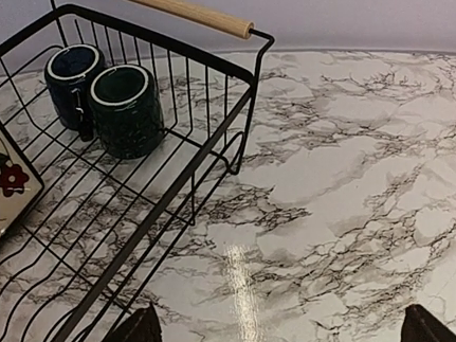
1. For a narrow frame that holds only half the photo, left or right, which half should go in so the dark blue mug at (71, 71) is included?
left
2. To bring the dark blue mug within the gripper's grasp, should the gripper travel toward the camera image's left side?
yes
